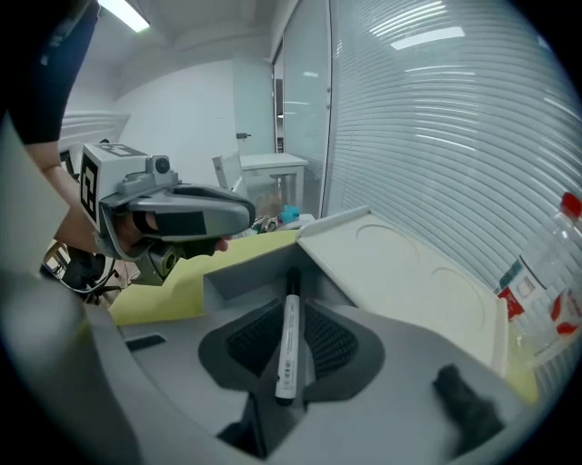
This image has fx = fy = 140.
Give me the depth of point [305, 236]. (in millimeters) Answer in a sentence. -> In this image, the depth of point [305, 236] is roughly 159 millimeters.
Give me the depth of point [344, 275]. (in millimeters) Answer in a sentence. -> The camera sees point [344, 275] at a depth of 120 millimeters.
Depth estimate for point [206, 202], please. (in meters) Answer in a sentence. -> From the viewpoint of this photo, point [206, 202] is 0.094 meters away.
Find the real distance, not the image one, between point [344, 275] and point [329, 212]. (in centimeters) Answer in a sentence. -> Point [344, 275] and point [329, 212] are 82.3 centimeters apart.
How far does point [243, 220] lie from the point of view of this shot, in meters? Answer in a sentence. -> The distance between the lens and point [243, 220] is 0.113 meters.
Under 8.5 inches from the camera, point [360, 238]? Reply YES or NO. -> YES
